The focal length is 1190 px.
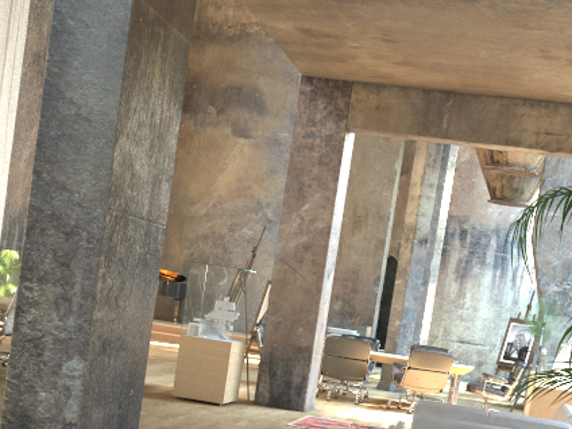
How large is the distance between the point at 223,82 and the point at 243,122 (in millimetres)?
1042

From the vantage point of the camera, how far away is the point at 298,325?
13.9m

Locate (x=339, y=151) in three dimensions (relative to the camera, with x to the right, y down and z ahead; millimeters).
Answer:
(610, -701, 13977)

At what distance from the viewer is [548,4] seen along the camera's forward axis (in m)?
9.70

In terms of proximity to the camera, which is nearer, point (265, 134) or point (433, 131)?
point (433, 131)

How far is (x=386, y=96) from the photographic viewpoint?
13.9 metres

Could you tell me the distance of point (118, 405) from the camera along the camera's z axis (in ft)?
22.6

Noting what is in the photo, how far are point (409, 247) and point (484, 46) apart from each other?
868 cm

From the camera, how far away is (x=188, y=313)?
38.4m

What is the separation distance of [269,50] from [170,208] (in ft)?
14.1

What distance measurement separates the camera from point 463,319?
26.8 m

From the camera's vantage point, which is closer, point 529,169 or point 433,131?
point 433,131

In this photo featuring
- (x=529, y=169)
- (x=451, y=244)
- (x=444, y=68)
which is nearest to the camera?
(x=444, y=68)

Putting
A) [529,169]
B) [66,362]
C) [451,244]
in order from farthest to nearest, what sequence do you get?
1. [451,244]
2. [529,169]
3. [66,362]

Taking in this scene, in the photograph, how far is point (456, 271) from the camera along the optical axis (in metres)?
26.9

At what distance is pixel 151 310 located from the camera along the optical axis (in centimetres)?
735

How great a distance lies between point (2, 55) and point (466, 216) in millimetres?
10552

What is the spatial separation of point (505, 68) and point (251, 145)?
16172 mm

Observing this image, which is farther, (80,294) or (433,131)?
(433,131)

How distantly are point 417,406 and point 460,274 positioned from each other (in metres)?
18.7

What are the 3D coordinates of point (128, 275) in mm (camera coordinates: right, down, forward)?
(-904, 353, 6829)

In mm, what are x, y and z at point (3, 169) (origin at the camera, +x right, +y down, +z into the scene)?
(-5830, -910, 24760)

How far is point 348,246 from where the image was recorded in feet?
68.5
